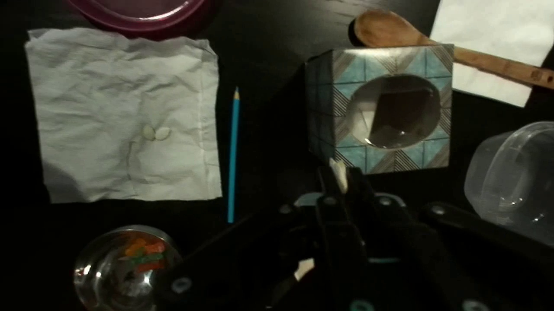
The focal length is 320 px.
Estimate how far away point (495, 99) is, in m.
0.431
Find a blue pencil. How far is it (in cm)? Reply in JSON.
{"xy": [237, 97], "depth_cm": 38.7}
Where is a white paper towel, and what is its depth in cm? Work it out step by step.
Position in the image: (118, 84)
Opposite edges: (37, 116), (214, 112)
Size in pixels = sqrt((214 - 37)**2 + (116 - 112)**2) = 177 px
True size ~ 20.1 cm
Depth = focal length * true size / size in pixels = 320 * 20.1 / 177 = 36.3 cm
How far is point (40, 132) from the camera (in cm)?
36.9
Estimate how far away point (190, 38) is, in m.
0.371
